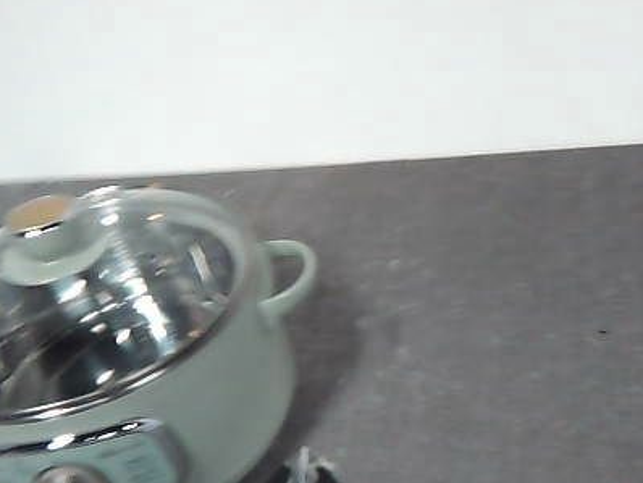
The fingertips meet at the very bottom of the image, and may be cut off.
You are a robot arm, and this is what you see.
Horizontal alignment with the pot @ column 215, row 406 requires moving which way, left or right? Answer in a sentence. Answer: That's left.
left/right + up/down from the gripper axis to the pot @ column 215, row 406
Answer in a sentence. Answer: It's 0.054 m left and 0.119 m down in the gripper's frame.
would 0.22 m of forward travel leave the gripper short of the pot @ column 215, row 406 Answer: Yes
